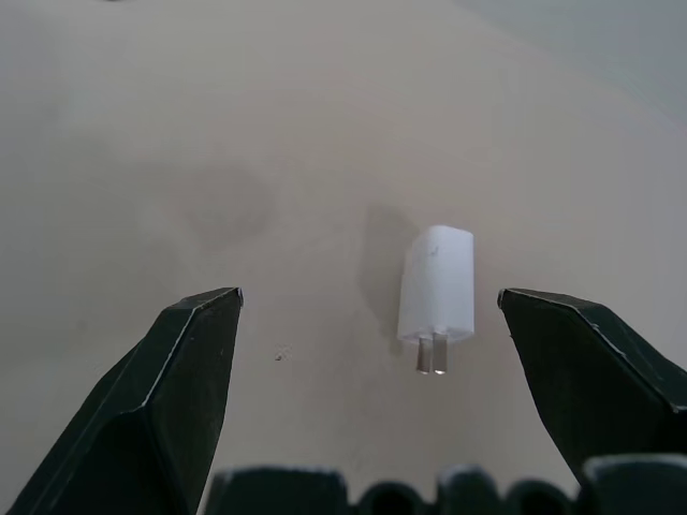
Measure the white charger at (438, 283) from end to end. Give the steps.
True span ≈ 6.1 cm
Endpoints: (433, 370), (442, 225)
Apparent span = √((442 − 433)² + (370 − 225)²) = 145 px
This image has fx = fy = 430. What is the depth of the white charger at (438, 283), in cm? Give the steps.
Depth = focal length × true span ÷ apparent span = 430 × 6.1 ÷ 145 = 18.1 cm
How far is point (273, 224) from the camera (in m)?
0.206
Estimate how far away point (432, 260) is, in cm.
17.9
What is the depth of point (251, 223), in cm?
20.3
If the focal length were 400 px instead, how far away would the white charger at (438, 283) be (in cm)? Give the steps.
Depth = focal length × true span ÷ apparent span = 400 × 6.1 ÷ 145 = 16.8 cm
